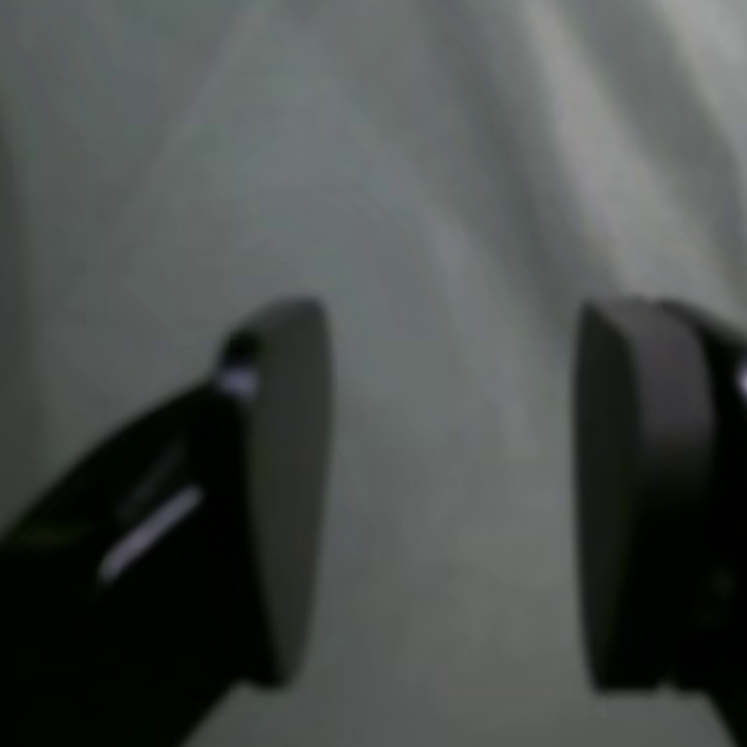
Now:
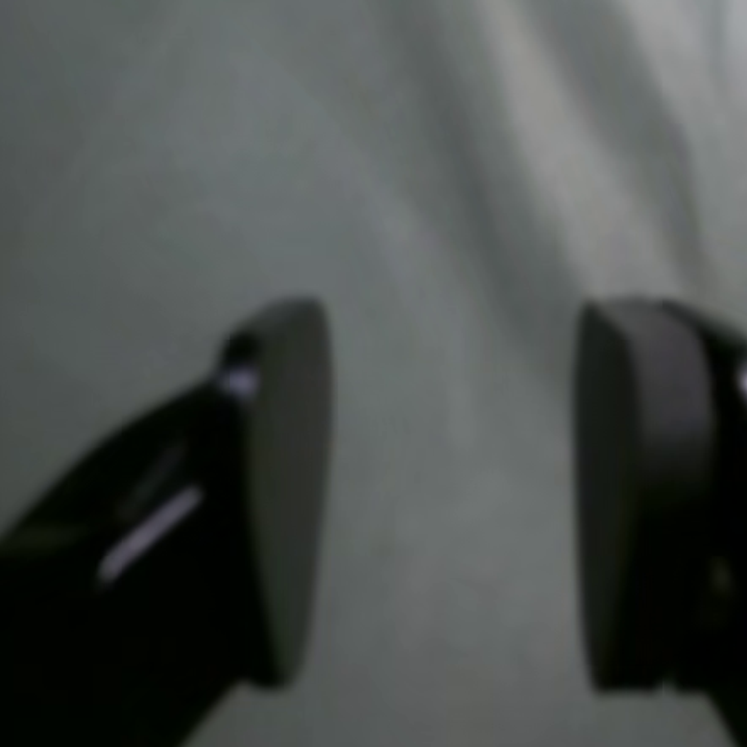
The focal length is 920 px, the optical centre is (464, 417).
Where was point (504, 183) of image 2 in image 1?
[553, 200]
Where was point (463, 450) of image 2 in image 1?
[522, 464]
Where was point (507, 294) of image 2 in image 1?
[560, 310]
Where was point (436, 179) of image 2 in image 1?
[487, 198]
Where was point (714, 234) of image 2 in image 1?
out of view
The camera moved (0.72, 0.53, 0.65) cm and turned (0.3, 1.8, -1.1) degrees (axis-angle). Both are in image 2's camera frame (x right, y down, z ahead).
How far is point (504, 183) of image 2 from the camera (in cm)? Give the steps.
Match in image 1: (553, 200)
Lens distortion: small
Corrected for the turn = (553, 200) rotated by (-0.3, -1.8, 1.1) degrees = (528, 207)
Disparity in x = 528 − 504 = 24 px
Pixels from centre = 528 − 464 = 64 px
Depth = (focal length × move right − pixels from centre × move ahead) ÷ disparity = (920 × 0.72 − 64 × 0.65) ÷ 24 = (662.4 − 41.6) ÷ 24 = 620.8 ÷ 24 = 25.9 cm
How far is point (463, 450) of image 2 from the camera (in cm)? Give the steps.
Match in image 1: (522, 464)
Lens distortion: small
Corrected for the turn = (522, 464) rotated by (-0.3, -1.8, 1.1) degrees = (492, 470)
Disparity in x = 492 − 463 = 29 px
Pixels from centre = 492 − 464 = 28 px
Depth = (focal length × move right − pixels from centre × move ahead) ÷ disparity = (920 × 0.72 − 28 × 0.65) ÷ 29 = (662.4 − 18.2) ÷ 29 = 644.2 ÷ 29 = 22.2 cm
